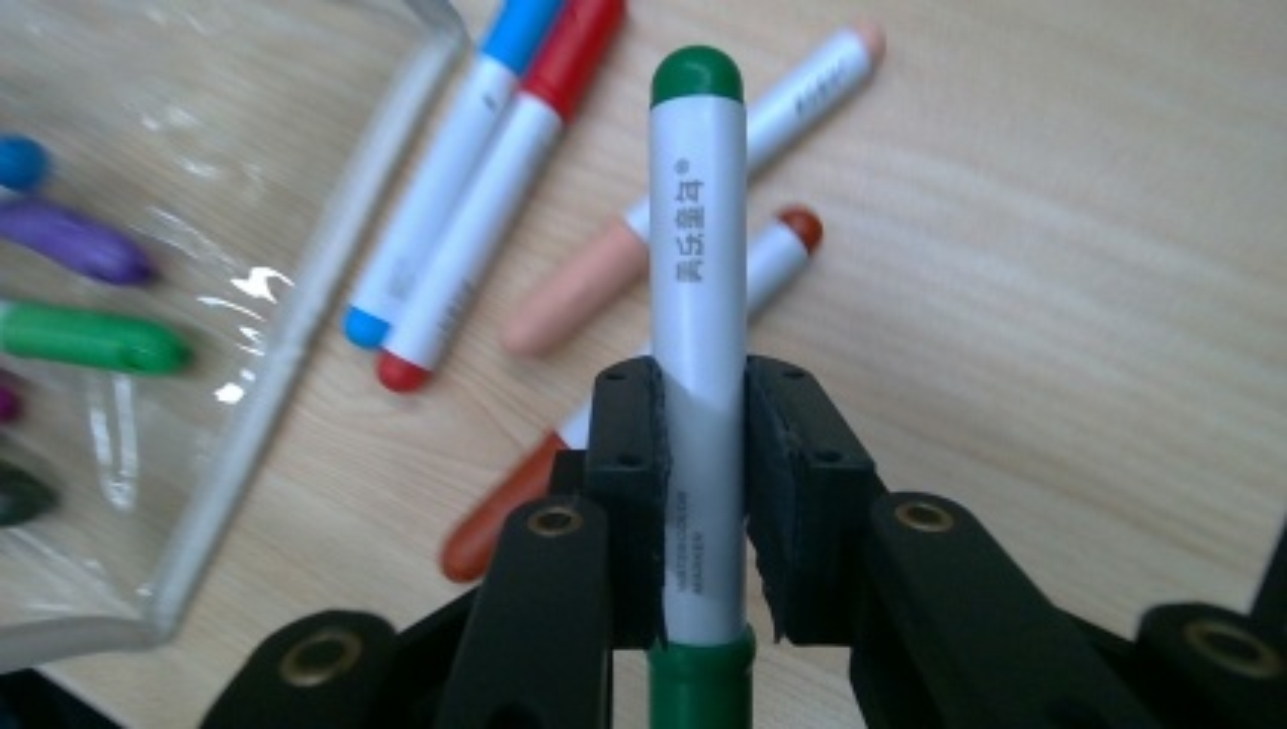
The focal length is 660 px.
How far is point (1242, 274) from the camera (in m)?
0.173
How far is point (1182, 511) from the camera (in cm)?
16.7
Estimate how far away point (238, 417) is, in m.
0.192
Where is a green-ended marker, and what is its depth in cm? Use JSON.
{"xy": [699, 669], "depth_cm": 9.5}
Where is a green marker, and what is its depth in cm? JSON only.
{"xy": [83, 338], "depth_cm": 18.6}
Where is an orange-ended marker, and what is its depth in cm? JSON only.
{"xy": [778, 250], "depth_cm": 17.6}
